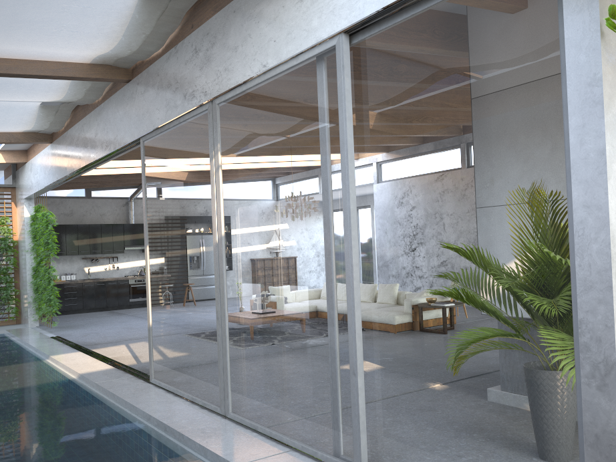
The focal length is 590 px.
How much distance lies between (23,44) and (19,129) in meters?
4.37

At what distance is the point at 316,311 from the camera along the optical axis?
3.94 meters

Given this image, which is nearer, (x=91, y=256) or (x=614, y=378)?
(x=614, y=378)

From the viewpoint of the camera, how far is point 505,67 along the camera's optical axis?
9.16ft

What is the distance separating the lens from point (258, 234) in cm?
455

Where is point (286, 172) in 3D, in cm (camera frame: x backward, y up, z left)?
(-421, 41, 15)

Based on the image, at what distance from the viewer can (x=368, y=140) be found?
361 cm

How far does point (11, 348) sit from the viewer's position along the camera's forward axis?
1010cm

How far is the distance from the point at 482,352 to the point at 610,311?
0.76m

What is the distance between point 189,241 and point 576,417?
12.8 feet

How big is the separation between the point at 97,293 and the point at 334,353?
12.9m

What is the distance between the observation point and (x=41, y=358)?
349 inches

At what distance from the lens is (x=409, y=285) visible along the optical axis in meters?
3.33

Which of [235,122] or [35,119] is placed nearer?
[235,122]

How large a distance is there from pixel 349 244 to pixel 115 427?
2920 mm

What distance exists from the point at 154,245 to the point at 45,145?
572 centimetres

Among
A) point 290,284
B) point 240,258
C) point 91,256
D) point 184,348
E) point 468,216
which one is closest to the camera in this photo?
point 468,216

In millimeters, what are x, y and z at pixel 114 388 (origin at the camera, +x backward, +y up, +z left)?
(-6396, -1700, 2093)

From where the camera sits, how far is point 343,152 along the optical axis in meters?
3.66

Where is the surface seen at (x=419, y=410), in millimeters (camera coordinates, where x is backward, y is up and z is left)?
(-3290, -1004, -622)

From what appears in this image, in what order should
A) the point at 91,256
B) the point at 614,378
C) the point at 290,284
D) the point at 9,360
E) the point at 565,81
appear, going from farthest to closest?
the point at 91,256
the point at 9,360
the point at 290,284
the point at 565,81
the point at 614,378

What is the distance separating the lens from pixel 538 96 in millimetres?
2650
